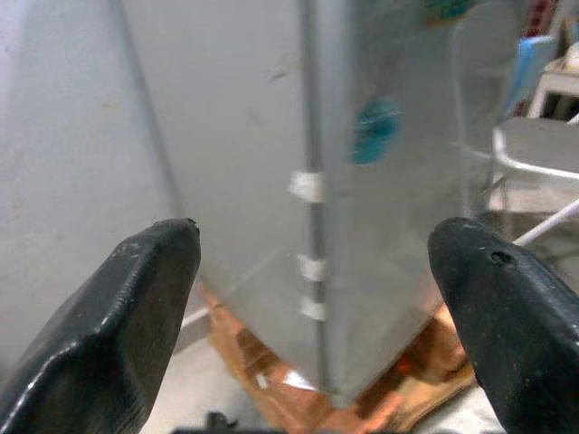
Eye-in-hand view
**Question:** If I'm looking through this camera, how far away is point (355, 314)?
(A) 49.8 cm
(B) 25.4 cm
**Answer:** A

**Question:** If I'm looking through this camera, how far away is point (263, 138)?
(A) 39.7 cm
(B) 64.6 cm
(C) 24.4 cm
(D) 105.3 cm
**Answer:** A

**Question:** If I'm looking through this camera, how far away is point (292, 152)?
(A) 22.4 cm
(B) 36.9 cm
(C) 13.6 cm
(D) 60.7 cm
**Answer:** B

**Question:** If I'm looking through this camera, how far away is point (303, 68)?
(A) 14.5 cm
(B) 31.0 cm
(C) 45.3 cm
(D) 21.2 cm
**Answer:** B

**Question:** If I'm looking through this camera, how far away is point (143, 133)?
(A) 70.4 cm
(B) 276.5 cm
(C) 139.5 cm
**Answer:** A

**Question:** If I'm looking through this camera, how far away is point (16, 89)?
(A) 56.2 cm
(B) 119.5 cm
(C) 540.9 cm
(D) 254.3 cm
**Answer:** A

